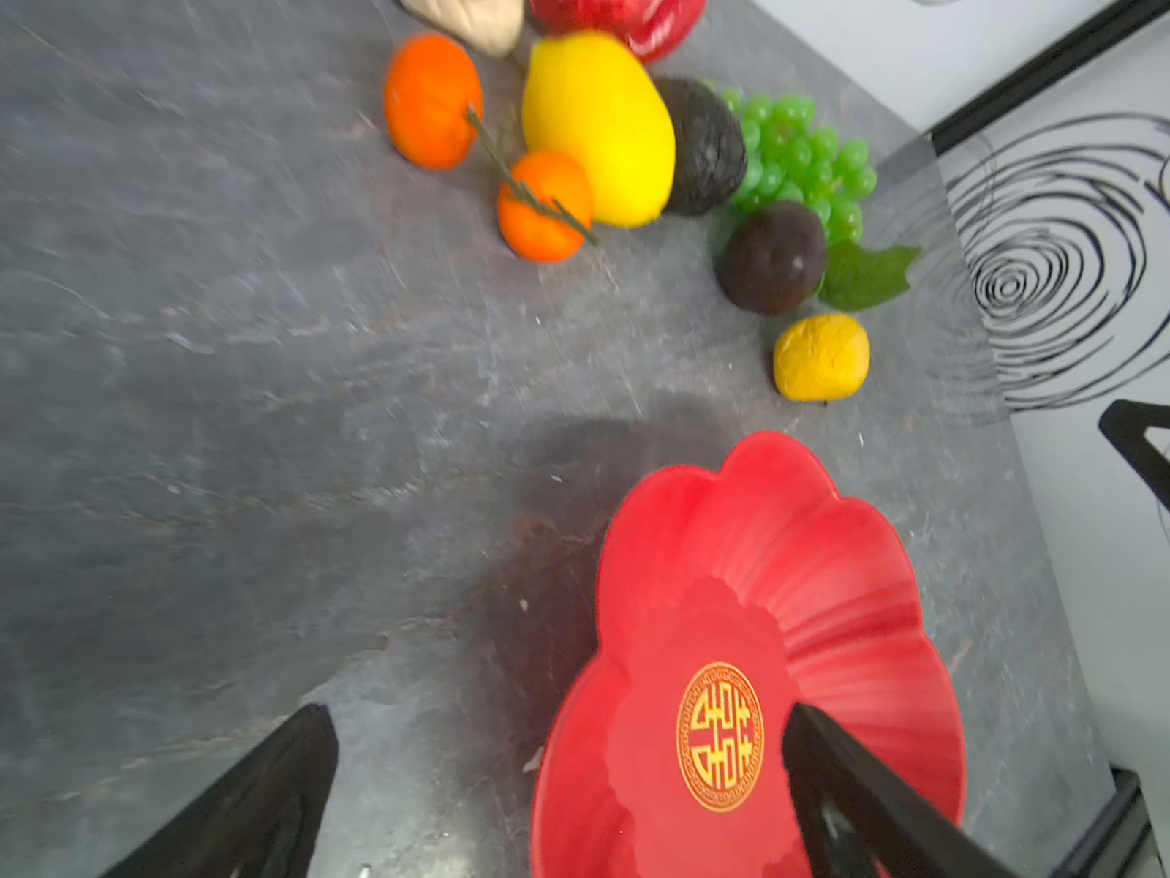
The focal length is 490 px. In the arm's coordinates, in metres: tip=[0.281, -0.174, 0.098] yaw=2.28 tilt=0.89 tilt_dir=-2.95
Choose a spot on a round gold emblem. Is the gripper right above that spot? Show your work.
Round gold emblem: pixel (719, 711)
Where the gripper would land: (412, 668)
Error right in the picture ≈ 0.150 m
Error up in the picture ≈ -0.029 m
Picture right, in the arm's axes = (cos(yaw), sin(yaw)) = (cos(2.28), sin(2.28)) = (-0.651, 0.759)
Picture up, in the arm's axes = (-sin(yaw), cos(yaw)) = (-0.759, -0.651)
Move = error right × picture right + error up × picture up = 0.150 × (-0.651, 0.759) + (-0.029) × (-0.759, -0.651) = (-0.076, 0.133) m
Goal = tip + move = (0.281, -0.174) + (-0.076, 0.133) = (0.205, -0.041) m
Distance to move = √((-0.076)² + 0.133²) = 0.153 m
Lined up (within 0.02 m)? 0.153 ≥ 0.02, so no
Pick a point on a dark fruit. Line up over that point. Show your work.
Dark fruit: pixel (773, 260)
Where the gripper would land: (412, 668)
Error right in the picture ≈ 0.181 m
Error up in the picture ≈ 0.198 m
Picture right, in the arm's axes = (cos(yaw), sin(yaw)) = (cos(2.28), sin(2.28)) = (-0.651, 0.759)
Picture up, in the arm's axes = (-sin(yaw), cos(yaw)) = (-0.759, -0.651)
Move = error right × picture right + error up × picture up = 0.181 × (-0.651, 0.759) + 0.198 × (-0.759, -0.651) = (-0.268, 0.008) m
Goal = tip + move = (0.281, -0.174) + (-0.268, 0.008) = (0.013, -0.166) m
Distance to move = √((-0.268)² + 0.008²) = 0.268 m
Already lined up (within 0.02 m)? 0.268 ≥ 0.02, so no
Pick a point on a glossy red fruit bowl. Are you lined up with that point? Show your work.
Glossy red fruit bowl: pixel (758, 605)
Where the gripper would land: (412, 668)
Error right in the picture ≈ 0.185 m
Error up in the picture ≈ 0.018 m
Picture right, in the arm's axes = (cos(yaw), sin(yaw)) = (cos(2.28), sin(2.28)) = (-0.651, 0.759)
Picture up, in the arm's axes = (-sin(yaw), cos(yaw)) = (-0.759, -0.651)
Move = error right × picture right + error up × picture up = 0.185 × (-0.651, 0.759) + 0.018 × (-0.759, -0.651) = (-0.134, 0.129) m
Goal = tip + move = (0.281, -0.174) + (-0.134, 0.129) = (0.147, -0.045) m
Distance to move = √((-0.134)² + 0.129²) = 0.186 m
Lined up (within 0.02 m)? 0.186 ≥ 0.02, so no
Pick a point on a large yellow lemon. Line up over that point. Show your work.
Large yellow lemon: pixel (592, 104)
Where the gripper would land: (412, 668)
Error right in the picture ≈ 0.047 m
Error up in the picture ≈ 0.216 m
Picture right, in the arm's axes = (cos(yaw), sin(yaw)) = (cos(2.28), sin(2.28)) = (-0.651, 0.759)
Picture up, in the arm's axes = (-sin(yaw), cos(yaw)) = (-0.759, -0.651)
Move = error right × picture right + error up × picture up = 0.047 × (-0.651, 0.759) + 0.216 × (-0.759, -0.651) = (-0.195, -0.105) m
Goal = tip + move = (0.281, -0.174) + (-0.195, -0.105) = (0.086, -0.279) m
Distance to move = √((-0.195)² + (-0.105)²) = 0.221 m
Already lined up (within 0.02 m)? 0.221 ≥ 0.02, so no
